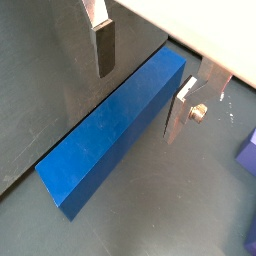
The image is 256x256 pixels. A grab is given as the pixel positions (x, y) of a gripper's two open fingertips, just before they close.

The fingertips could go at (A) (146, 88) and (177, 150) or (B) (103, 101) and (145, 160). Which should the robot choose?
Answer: B

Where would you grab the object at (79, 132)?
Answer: [[100, 102], [158, 144]]

